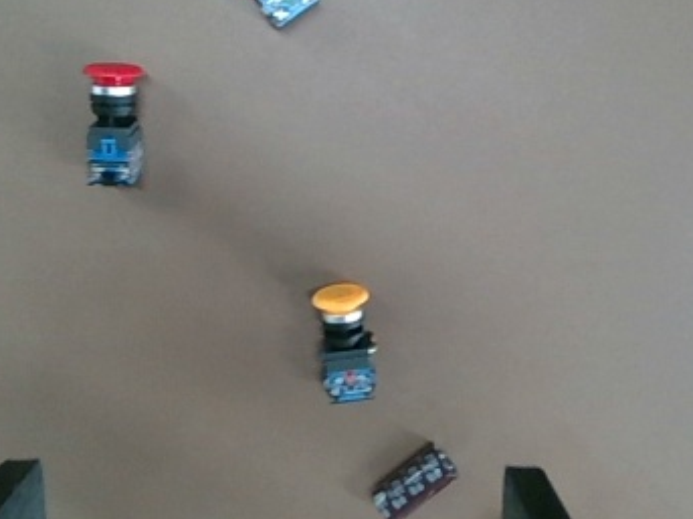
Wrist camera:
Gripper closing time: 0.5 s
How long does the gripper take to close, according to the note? The gripper takes 0.5 s to close.
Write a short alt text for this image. Small electrical components lie scattered on a plain surface, seen from above by a gripper camera.
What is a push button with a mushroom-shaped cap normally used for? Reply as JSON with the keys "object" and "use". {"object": "mushroom-cap push button", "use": "pressed by hand to switch a machine or circuit, often to stop it"}
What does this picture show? It shows a few small electrical-looking parts, including push buttons with mushroom-shaped caps, spread out on a plain greyish-brown surface with dark gripper fingers at the bottom edge.
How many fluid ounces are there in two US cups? There are 16 US fluid ounces in two US cups.
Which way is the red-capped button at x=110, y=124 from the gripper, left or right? left
